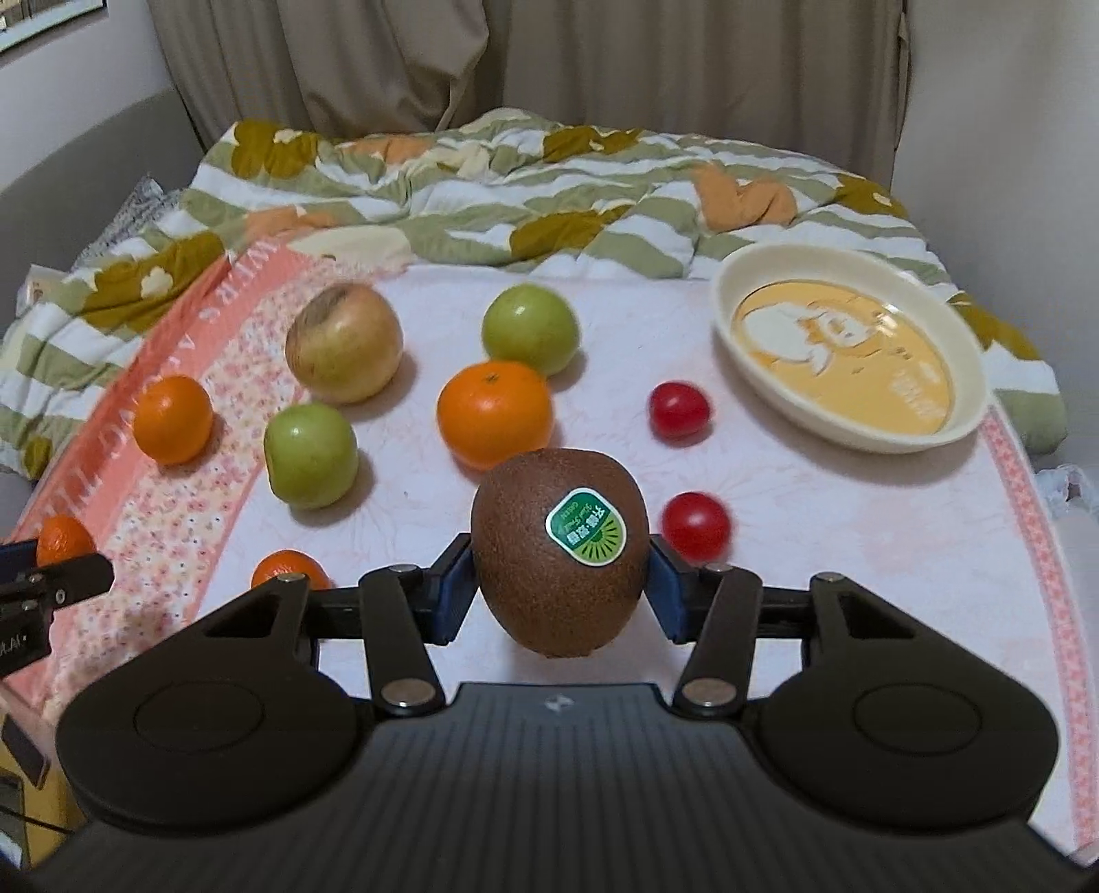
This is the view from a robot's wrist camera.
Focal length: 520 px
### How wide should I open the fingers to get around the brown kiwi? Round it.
Roughly 4cm.

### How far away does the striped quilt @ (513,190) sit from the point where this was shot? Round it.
90cm.

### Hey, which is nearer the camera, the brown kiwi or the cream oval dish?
The brown kiwi is closer to the camera.

